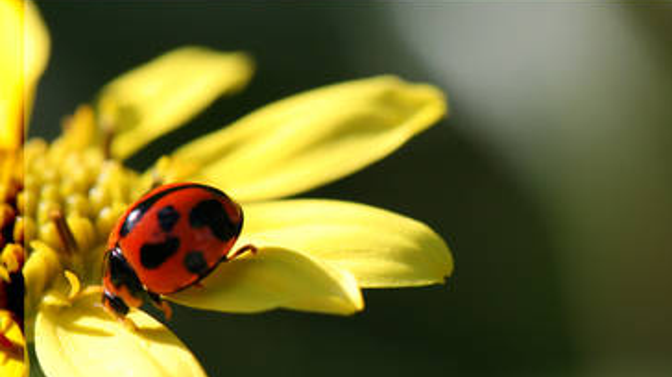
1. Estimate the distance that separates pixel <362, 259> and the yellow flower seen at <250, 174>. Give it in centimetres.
1.2 centimetres.
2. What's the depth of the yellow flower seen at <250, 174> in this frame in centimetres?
6.7 centimetres.
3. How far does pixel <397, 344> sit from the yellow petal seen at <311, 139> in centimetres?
3.5 centimetres.
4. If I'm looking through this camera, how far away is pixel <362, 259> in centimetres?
5.8 centimetres.
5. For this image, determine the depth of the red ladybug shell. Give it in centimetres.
5.7 centimetres.
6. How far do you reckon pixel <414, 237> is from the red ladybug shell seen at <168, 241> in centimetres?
1.0 centimetres.
